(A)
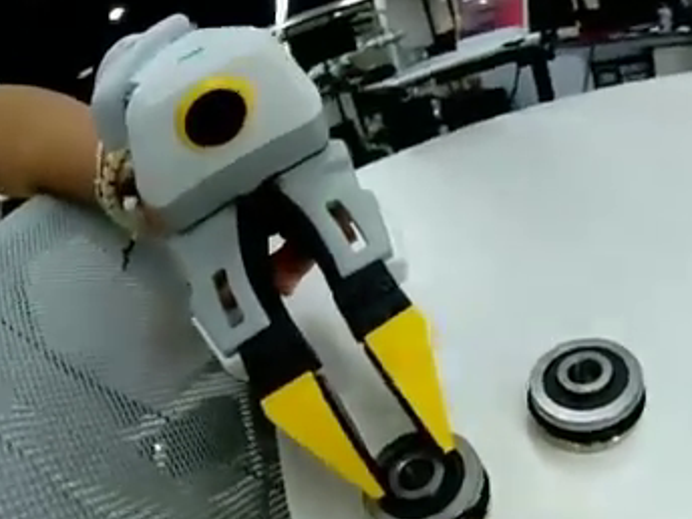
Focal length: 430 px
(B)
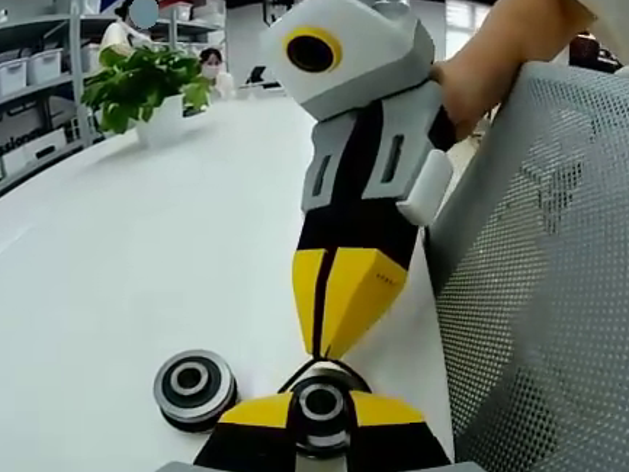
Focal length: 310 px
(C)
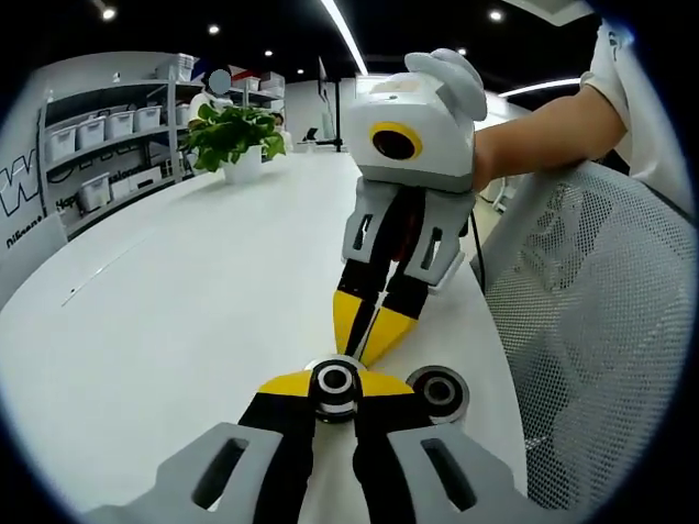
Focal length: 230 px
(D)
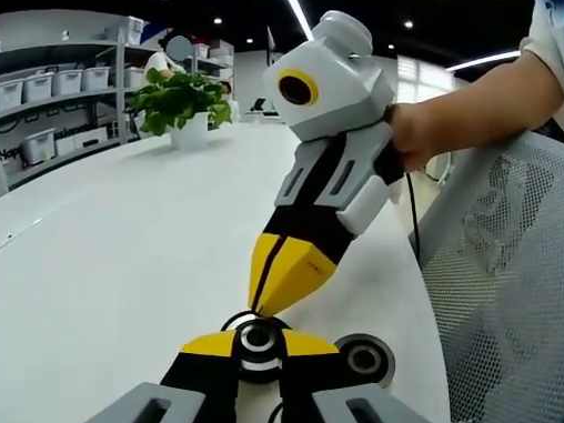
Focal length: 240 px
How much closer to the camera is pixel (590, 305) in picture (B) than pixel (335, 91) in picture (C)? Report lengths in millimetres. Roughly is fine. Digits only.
1602
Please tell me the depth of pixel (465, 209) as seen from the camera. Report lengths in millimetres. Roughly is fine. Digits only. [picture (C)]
129
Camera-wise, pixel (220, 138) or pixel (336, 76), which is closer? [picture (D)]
pixel (336, 76)
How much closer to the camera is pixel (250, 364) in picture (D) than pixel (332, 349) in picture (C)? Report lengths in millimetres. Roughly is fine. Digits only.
56
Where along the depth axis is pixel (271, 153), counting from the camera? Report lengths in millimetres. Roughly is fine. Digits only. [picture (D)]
658
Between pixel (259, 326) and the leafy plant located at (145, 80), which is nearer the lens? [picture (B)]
pixel (259, 326)
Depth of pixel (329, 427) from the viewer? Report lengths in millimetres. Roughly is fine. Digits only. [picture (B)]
111
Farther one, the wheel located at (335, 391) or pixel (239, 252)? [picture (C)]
pixel (239, 252)
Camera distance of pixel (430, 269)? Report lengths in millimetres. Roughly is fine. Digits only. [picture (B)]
245
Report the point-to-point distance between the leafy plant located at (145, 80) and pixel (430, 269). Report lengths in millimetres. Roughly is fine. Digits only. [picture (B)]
757
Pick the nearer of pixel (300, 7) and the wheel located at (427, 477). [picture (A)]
wheel located at (427, 477)
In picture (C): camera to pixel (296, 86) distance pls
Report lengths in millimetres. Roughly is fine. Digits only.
4515
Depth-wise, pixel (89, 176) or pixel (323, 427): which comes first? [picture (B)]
pixel (323, 427)
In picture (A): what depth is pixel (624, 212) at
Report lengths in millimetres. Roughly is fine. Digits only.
243
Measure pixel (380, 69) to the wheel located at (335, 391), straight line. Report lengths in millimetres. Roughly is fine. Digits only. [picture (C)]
6243
